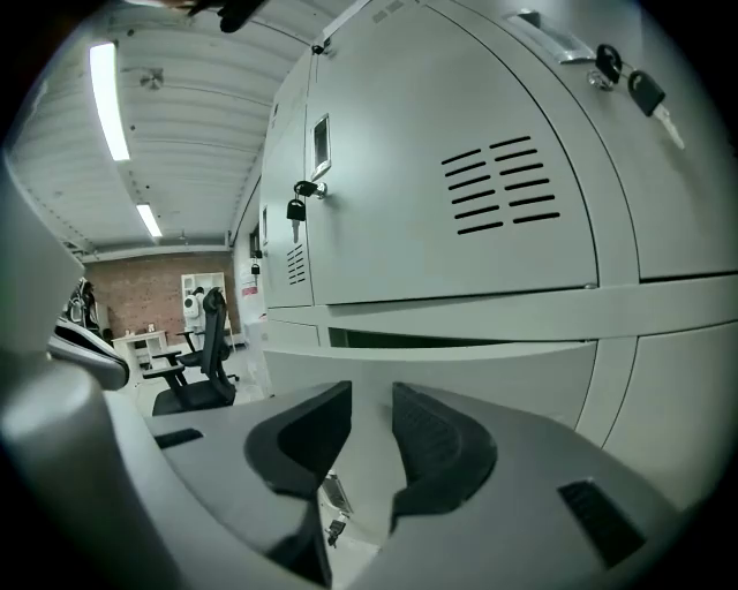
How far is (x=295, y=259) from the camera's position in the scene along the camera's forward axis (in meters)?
0.281

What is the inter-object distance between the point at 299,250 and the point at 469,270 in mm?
253

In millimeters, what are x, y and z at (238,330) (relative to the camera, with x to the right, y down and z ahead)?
(-3326, 839, 3736)

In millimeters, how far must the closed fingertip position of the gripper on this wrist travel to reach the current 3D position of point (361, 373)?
8

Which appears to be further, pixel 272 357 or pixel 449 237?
pixel 272 357

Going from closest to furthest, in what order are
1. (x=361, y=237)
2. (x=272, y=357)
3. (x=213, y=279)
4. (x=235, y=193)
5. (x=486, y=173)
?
(x=486, y=173), (x=272, y=357), (x=361, y=237), (x=235, y=193), (x=213, y=279)

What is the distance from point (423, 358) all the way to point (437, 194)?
118 millimetres

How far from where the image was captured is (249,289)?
128.3cm

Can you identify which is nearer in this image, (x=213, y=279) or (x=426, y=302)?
(x=426, y=302)

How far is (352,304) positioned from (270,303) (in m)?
0.318

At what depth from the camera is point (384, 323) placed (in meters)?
0.165

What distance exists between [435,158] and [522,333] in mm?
140

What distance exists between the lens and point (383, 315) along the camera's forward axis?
0.164 m

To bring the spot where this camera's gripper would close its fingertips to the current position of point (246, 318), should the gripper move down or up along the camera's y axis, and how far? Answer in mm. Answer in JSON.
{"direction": "down", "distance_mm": 138}

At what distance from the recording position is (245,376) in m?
2.160

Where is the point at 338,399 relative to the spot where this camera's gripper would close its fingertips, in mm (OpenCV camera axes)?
(-11, 4, -18)

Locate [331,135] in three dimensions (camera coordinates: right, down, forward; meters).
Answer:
(-0.054, -0.224, 0.188)

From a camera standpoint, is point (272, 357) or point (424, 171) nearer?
point (424, 171)

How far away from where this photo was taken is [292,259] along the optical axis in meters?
0.292

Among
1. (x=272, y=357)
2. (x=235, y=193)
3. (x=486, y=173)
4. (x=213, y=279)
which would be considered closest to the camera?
(x=486, y=173)

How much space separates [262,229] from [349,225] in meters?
0.380

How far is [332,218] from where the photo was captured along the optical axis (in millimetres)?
197

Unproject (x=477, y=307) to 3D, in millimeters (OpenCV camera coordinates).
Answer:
(72, 7, 107)

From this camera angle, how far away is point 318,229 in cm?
22.3

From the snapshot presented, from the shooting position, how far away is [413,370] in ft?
0.349

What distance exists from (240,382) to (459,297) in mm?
2889

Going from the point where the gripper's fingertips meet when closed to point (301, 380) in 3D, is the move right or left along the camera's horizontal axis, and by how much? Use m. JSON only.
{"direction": "left", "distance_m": 0.048}
